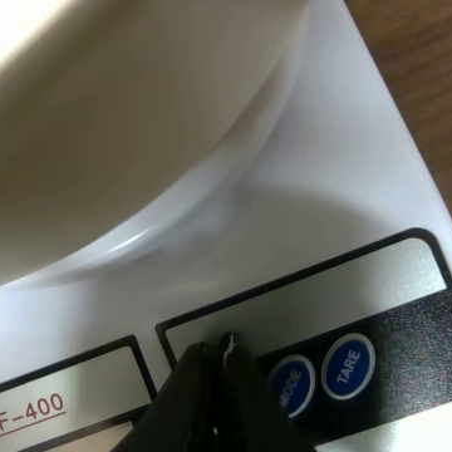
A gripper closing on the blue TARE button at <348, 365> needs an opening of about 1 cm.
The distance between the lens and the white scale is 10 cm.
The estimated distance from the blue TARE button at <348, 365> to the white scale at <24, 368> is 8 cm.
